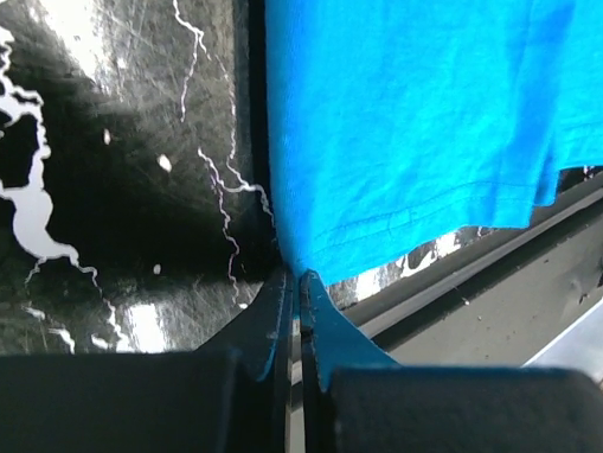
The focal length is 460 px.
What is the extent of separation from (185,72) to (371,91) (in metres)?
0.056

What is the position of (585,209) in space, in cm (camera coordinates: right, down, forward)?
(20.2, -1.2, 32.4)

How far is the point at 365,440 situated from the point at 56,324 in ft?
0.340

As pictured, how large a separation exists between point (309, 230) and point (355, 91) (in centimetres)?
4.3

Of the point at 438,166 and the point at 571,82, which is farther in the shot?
the point at 571,82

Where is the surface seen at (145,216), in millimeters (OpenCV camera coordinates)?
(-39, -3, 114)

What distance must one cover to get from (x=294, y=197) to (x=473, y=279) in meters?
0.165

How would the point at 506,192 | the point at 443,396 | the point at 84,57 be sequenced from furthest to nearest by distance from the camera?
the point at 506,192, the point at 84,57, the point at 443,396

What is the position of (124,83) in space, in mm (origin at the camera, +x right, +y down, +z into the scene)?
(-37, -30, 97)

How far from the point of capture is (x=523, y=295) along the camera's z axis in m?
0.300

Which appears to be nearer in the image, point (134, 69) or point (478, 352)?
point (134, 69)

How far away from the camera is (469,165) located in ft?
0.584

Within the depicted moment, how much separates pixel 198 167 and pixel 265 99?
0.99 inches

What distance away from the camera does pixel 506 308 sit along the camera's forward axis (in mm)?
292

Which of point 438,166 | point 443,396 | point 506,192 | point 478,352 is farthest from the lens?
point 478,352

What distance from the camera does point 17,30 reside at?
0.082 meters

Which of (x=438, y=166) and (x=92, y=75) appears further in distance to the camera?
(x=438, y=166)

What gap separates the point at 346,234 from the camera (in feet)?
0.498

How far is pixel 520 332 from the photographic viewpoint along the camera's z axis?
1.085 feet

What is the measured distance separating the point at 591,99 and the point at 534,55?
5.7 centimetres

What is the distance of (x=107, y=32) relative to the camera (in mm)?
91

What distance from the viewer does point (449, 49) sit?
146mm

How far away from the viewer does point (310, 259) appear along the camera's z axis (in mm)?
148
